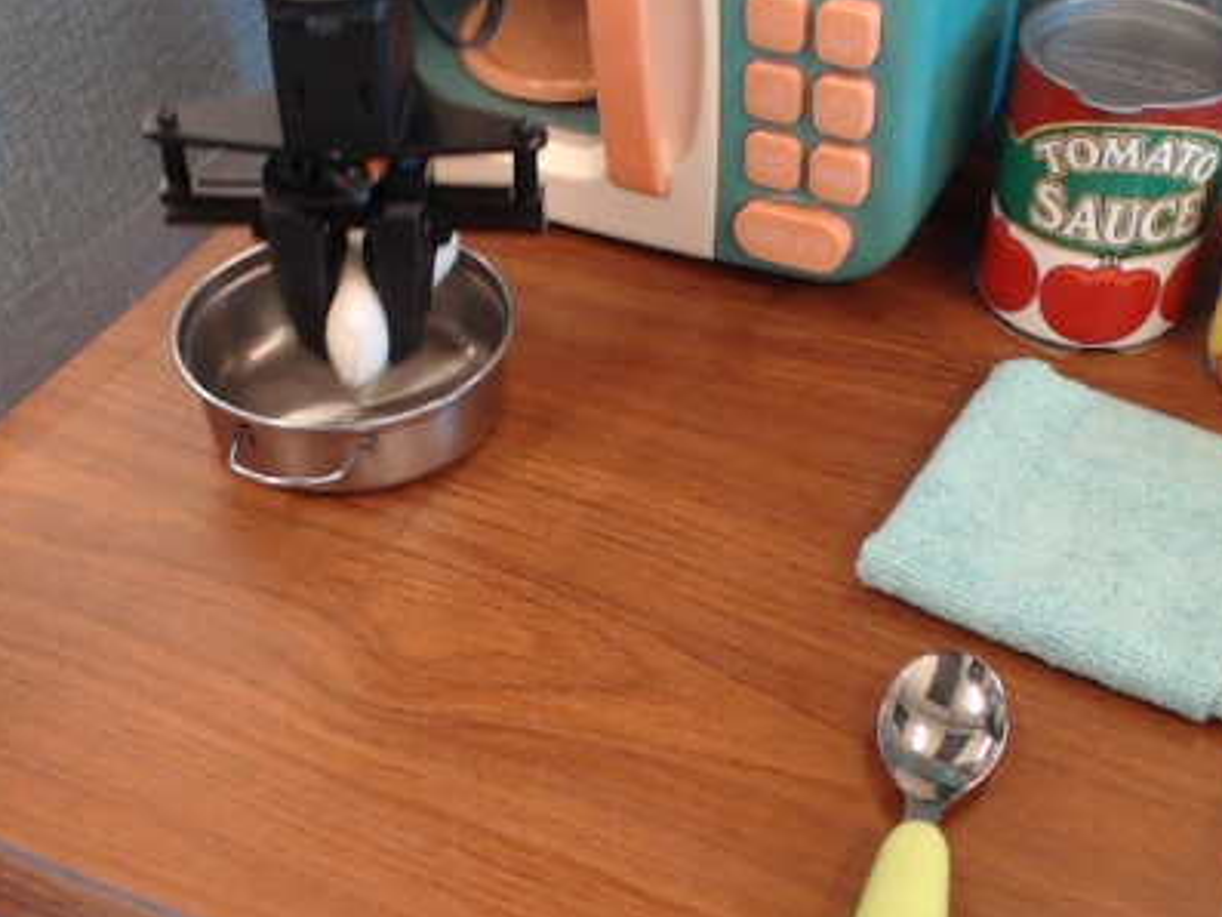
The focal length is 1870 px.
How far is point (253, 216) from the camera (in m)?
0.49
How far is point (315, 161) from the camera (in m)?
0.47
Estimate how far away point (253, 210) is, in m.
0.49
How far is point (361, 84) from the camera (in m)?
0.46
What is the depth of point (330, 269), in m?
0.52
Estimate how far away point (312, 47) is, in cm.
45.3
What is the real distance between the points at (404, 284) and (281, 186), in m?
0.04
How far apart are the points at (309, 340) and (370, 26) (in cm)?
9.5
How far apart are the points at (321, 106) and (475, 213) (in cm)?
5.0
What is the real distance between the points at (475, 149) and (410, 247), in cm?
3.2
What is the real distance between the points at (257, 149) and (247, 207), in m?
0.02
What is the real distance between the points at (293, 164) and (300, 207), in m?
0.01
